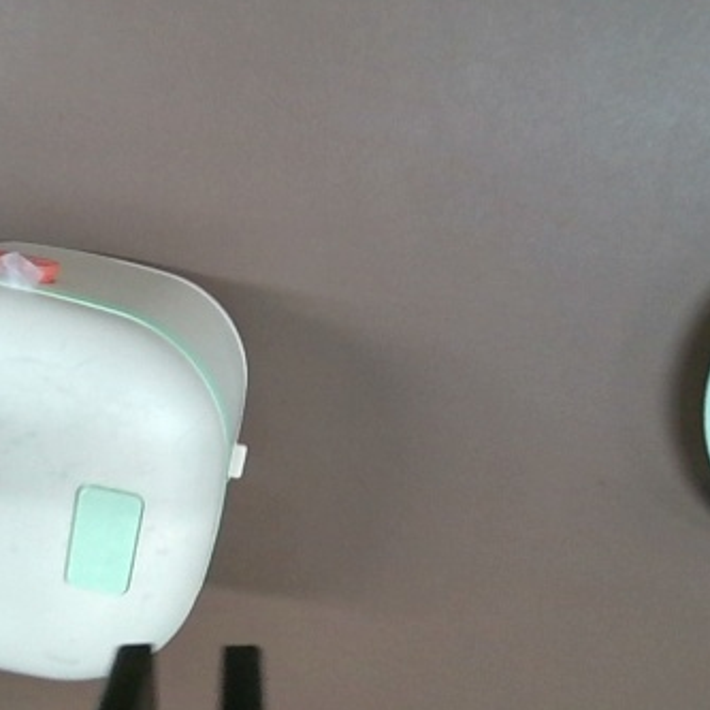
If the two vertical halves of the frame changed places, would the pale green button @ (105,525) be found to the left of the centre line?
no

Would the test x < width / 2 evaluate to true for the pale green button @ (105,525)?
yes

